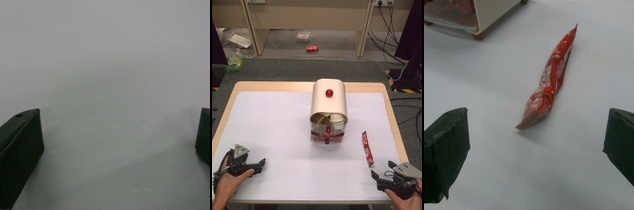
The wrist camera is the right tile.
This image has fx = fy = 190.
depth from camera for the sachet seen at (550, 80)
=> 0.179m
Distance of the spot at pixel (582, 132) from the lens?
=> 0.160m
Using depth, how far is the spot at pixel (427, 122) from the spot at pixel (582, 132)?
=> 0.135m
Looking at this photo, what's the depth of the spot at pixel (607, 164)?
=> 0.143m
